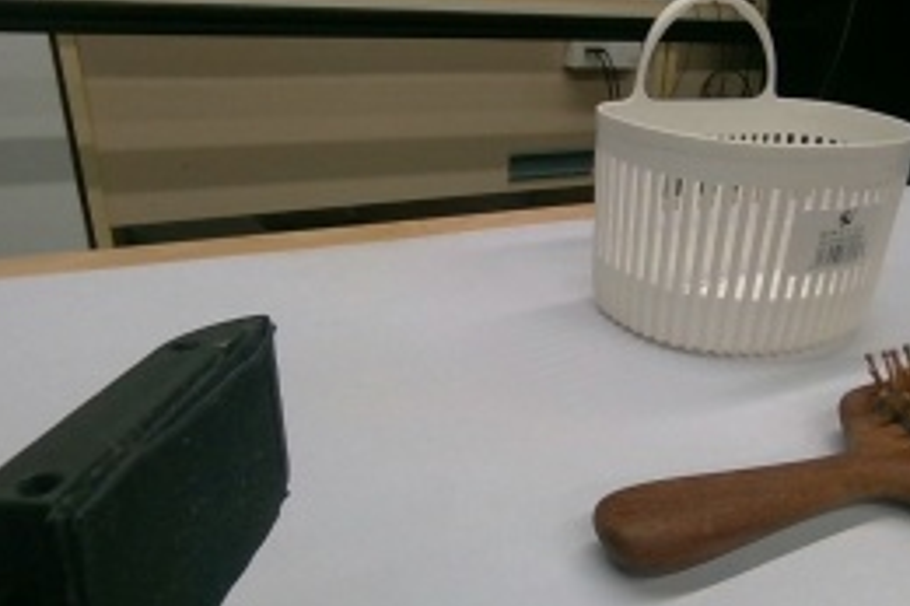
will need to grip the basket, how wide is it 139 mm.
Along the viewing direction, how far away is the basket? 314 mm.
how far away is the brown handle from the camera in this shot 221 mm.
